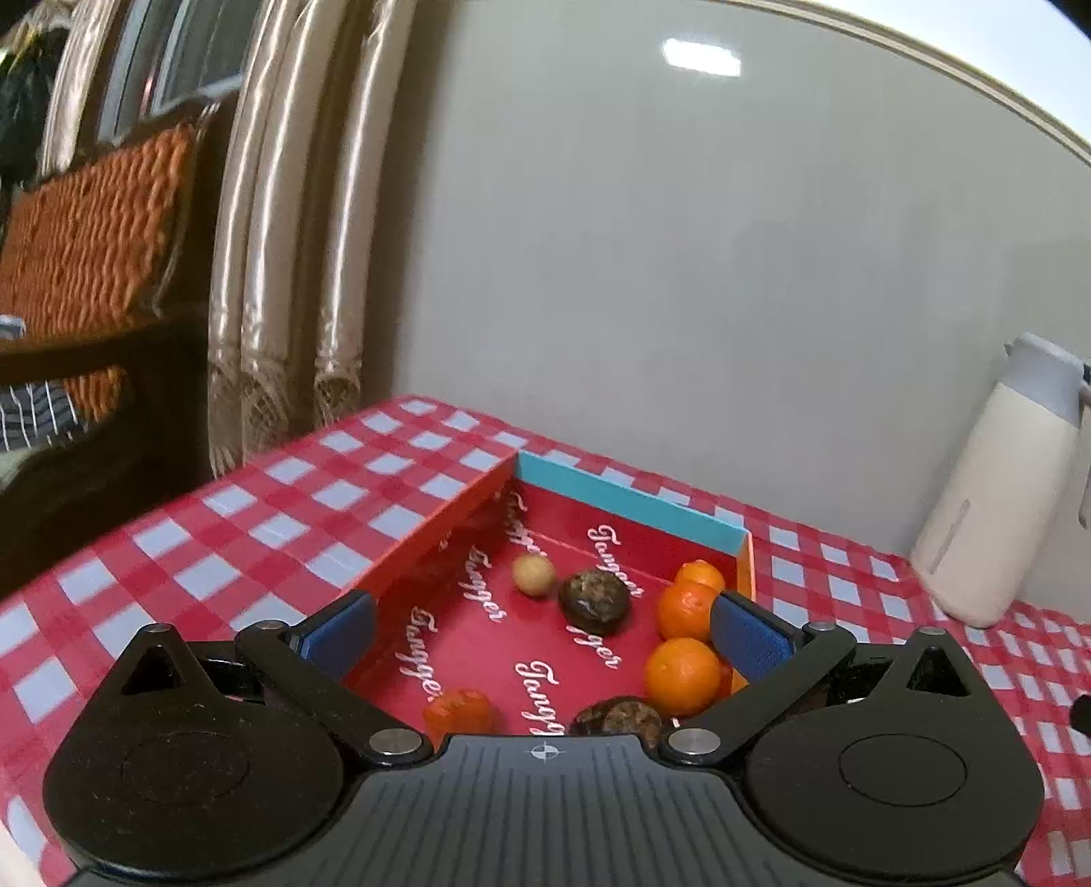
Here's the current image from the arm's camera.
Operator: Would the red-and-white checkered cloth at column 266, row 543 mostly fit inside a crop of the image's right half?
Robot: no
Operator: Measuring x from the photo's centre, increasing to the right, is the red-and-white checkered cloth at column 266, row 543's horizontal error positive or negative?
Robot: negative
